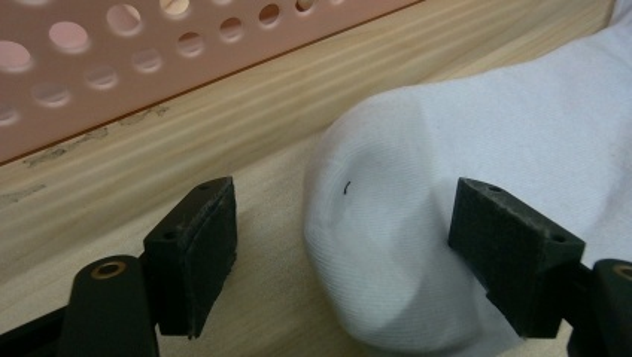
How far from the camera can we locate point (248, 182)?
4.52 inches

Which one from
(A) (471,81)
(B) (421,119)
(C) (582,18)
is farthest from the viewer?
(C) (582,18)

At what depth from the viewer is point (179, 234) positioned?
6.3 centimetres

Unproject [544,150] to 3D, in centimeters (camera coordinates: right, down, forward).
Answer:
(8.9, -1.1, 12.5)

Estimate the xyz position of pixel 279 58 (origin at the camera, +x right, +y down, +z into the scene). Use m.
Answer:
(-0.016, -0.052, 0.139)

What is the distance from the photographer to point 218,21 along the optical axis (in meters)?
0.11

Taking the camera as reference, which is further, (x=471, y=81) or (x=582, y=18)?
(x=582, y=18)

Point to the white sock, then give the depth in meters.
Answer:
(504, 139), 0.112 meters

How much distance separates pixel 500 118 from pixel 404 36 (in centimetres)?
5.9

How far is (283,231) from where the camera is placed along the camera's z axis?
0.11 meters

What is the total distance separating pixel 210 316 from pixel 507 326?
0.08 meters

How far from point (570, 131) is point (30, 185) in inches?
7.99

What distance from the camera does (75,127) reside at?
0.370ft

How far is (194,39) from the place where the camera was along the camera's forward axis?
0.359 ft

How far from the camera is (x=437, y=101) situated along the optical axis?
0.365ft

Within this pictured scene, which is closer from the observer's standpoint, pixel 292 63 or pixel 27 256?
pixel 27 256

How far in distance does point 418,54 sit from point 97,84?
0.412 ft

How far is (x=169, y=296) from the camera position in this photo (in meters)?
0.06
